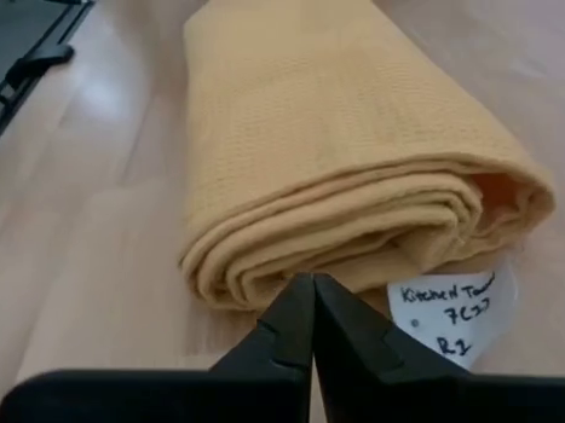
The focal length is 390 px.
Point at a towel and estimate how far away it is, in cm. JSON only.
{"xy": [363, 180], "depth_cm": 11.4}
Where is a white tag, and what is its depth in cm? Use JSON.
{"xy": [451, 308], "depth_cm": 12.9}
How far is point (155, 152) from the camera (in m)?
0.227
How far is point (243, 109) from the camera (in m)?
0.159
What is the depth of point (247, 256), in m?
0.119
